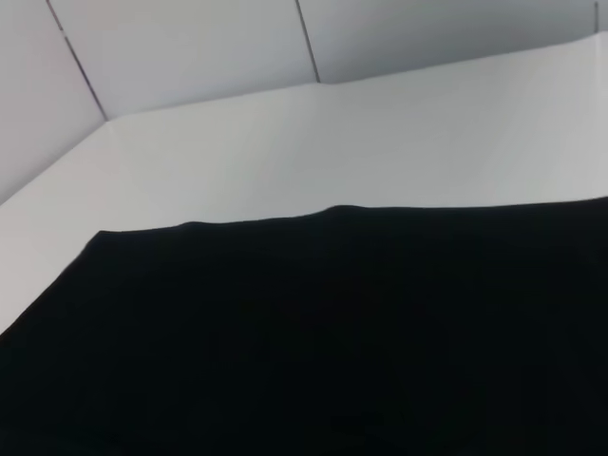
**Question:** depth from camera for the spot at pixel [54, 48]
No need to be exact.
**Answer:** about 95 cm

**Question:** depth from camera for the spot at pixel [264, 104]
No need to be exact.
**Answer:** about 89 cm

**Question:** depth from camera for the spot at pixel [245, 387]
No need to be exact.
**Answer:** about 39 cm

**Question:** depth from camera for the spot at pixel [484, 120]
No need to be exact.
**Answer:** about 63 cm

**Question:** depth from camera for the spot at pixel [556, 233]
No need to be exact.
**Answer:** about 43 cm

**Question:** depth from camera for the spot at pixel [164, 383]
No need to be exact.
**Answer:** about 42 cm

